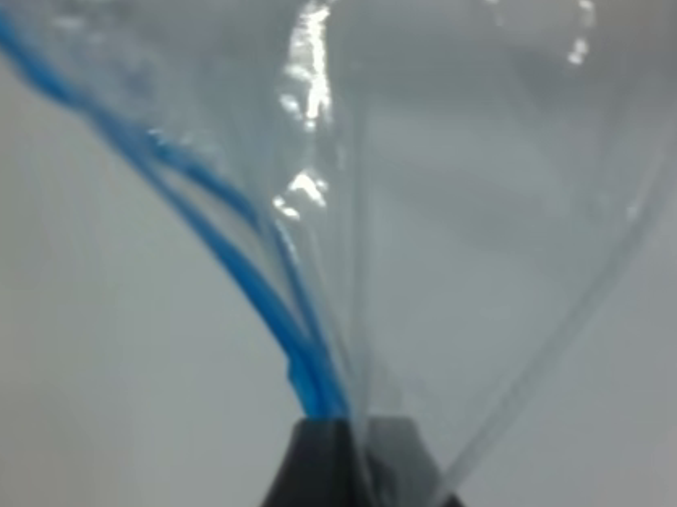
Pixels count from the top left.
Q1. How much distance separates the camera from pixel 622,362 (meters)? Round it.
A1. 0.17 meters.

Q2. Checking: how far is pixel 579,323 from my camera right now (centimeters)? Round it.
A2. Maybe 17 centimeters.

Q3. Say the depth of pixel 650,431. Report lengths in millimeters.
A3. Roughly 165 millimeters.

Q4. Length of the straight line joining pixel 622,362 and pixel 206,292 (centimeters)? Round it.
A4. Around 11 centimeters, point to point.

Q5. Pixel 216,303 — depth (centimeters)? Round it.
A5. I'd estimate 24 centimeters.

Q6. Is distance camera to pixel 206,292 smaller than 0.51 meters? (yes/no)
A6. Yes.

